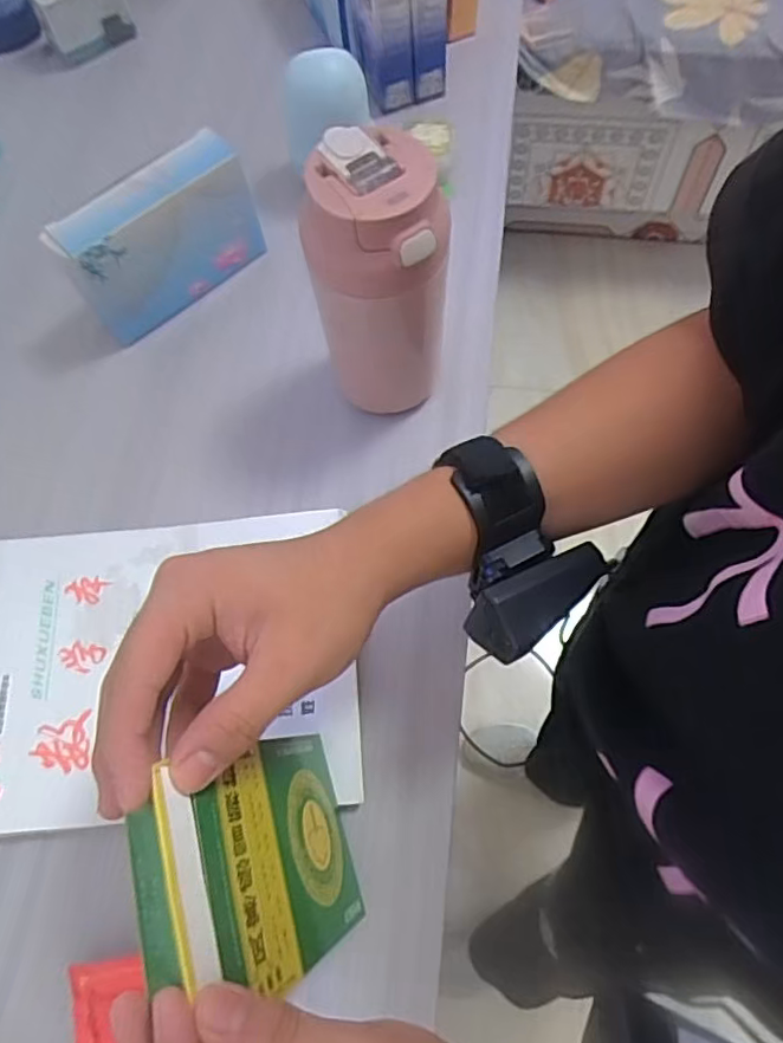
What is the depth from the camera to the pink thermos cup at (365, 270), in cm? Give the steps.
Opposite edges: (377, 127), (377, 415)
Physical size across the view ≈ 17.4 cm
Apparent size = 415 − 127 = 288 px
Focal length ≈ 670 px
Distance from the camera = focal length × physical size / apparent size = 670 × 17.4 / 288 = 40.5 cm
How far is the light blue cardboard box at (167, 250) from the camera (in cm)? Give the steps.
Opposite edges: (79, 291), (247, 185)
Physical size across the view ≈ 14.6 cm
Apparent size = √((247 − 79)² + (291 − 185)²) = 199 px
Distance from the camera = focal length × physical size / apparent size = 670 × 14.6 / 199 = 49.2 cm
